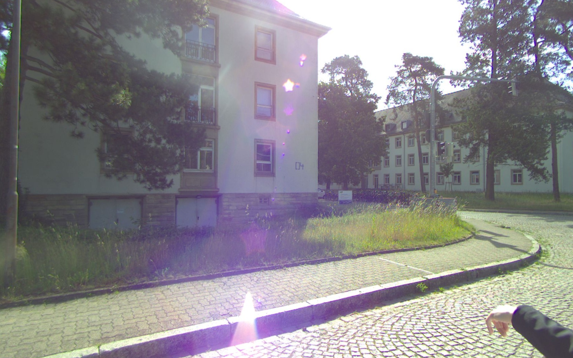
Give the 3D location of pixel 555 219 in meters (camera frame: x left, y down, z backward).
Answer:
(-12.22, 1.75, -15.45)

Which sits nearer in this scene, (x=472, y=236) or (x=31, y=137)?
(x=472, y=236)

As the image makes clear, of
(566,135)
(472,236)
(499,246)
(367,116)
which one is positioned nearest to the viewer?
(499,246)

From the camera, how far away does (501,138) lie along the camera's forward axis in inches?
978

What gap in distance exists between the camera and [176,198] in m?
18.3

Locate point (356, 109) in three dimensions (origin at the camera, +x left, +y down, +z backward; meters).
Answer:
(-7.89, -7.51, -37.46)

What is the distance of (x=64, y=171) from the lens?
49.7 ft

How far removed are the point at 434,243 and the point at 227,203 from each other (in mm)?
13304

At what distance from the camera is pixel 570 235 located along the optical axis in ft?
36.3

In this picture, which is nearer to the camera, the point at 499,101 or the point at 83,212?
the point at 83,212

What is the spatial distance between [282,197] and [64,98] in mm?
15488

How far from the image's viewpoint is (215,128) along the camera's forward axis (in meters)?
19.1

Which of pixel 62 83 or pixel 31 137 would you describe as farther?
pixel 31 137

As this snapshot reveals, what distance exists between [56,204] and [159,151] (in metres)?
8.42

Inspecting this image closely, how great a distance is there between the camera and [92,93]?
749 cm

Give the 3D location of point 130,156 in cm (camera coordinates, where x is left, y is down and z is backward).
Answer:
(481, -68, -1010)

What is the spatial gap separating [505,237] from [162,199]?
15093 mm

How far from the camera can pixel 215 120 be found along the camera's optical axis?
1911 cm

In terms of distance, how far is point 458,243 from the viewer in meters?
8.53

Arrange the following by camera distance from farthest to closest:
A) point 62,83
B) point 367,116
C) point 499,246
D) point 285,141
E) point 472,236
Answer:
point 367,116, point 285,141, point 472,236, point 499,246, point 62,83

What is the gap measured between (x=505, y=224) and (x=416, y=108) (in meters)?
41.7

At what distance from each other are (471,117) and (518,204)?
7107mm

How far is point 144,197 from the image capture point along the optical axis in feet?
55.8
